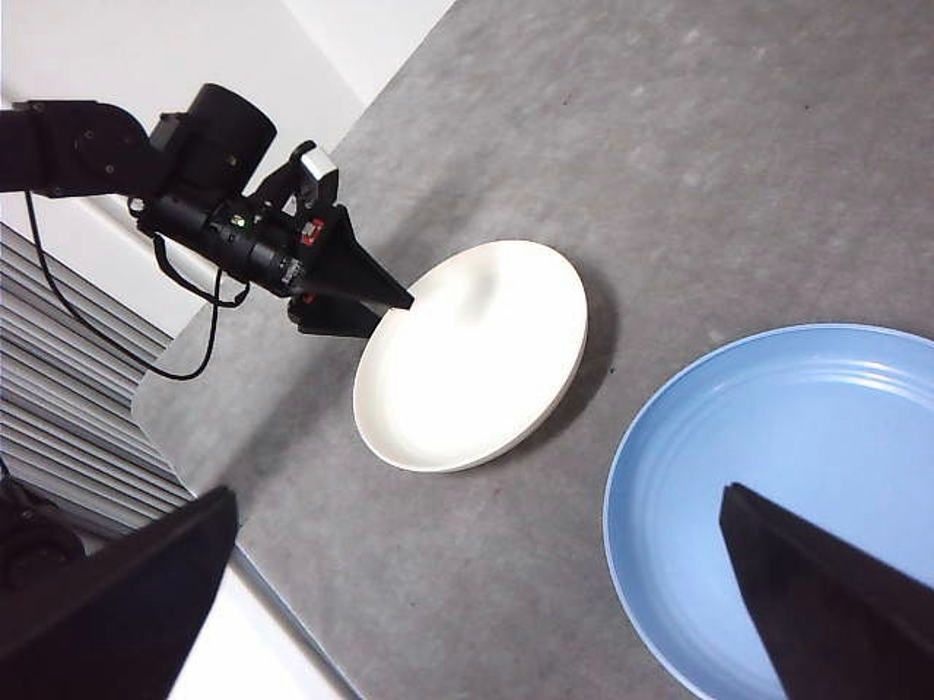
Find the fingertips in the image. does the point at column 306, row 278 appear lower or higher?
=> In the image, the point at column 306, row 278 appears higher than the fingertips.
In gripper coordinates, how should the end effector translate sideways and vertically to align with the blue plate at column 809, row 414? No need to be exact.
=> Move the gripper 17 cm right and 8 cm down.
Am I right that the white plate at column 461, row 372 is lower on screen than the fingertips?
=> No.
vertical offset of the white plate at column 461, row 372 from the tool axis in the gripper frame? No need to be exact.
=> The gripper should go 12 cm down.
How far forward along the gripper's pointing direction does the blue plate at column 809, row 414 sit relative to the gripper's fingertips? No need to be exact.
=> 20 cm or so.
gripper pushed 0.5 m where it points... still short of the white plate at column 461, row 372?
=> no
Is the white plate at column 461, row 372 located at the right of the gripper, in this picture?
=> no
